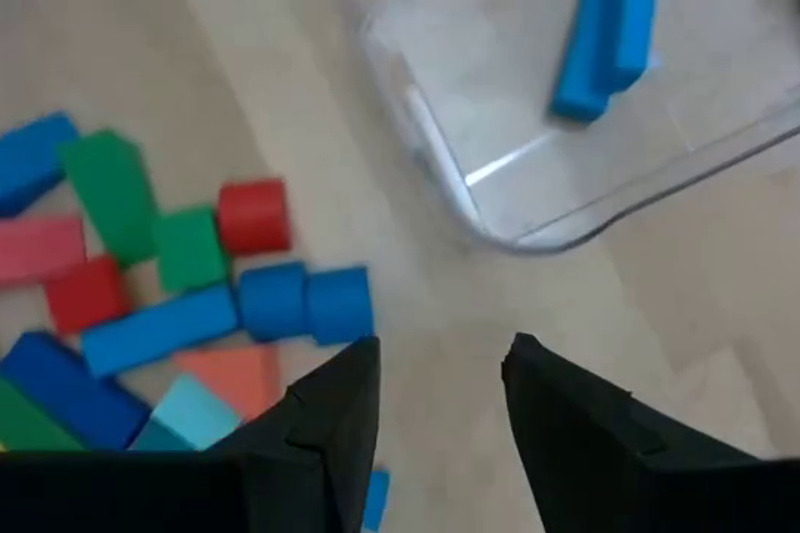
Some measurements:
Q1. Tool tip moves 6 cm along its heading. Still short of the cyan block at column 190, row 412 afterwards?
A1. yep

Q2. What's the approach distance from the fingertips to the small blue block at column 273, row 283? Round it.
A2. 11 cm

Q3. L/R offset to the small blue block at column 273, row 283 from the tips? Round it.
A3. left by 7 cm

Q4. Compute the x-y correction (tool frame, no approach) needed to point the gripper at the cyan block at column 190, row 412. Round it.
A4. left by 11 cm and down by 9 cm

